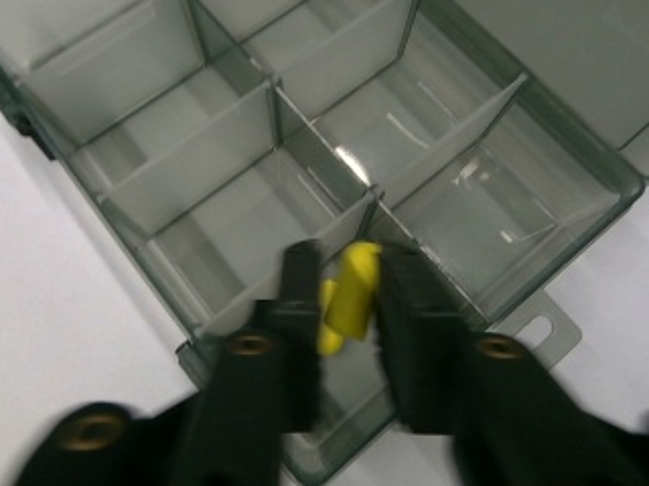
Prompt: Would the surface at column 359, row 169 be more than 0.092 m from the camera in this shot?
Response: yes

Prompt: What's the depth of the surface at column 542, row 199 in this frame? Answer in m. A rough figure will do.
Response: 0.17

Prompt: distance camera the surface at column 140, row 49
Answer in m. A rough figure will do.
Response: 0.15

Prompt: What distance separates the surface at column 542, row 199 from the surface at column 100, row 256? Answer in m. A rough figure will do.
Response: 0.17

Prompt: Is the surface at column 100, row 256 nearer to the point the photo was taken from than the surface at column 617, row 160?
Response: no

Prompt: How far is the surface at column 65, row 140 located from the surface at column 359, row 169? Answer in m. A rough figure will do.
Response: 0.11

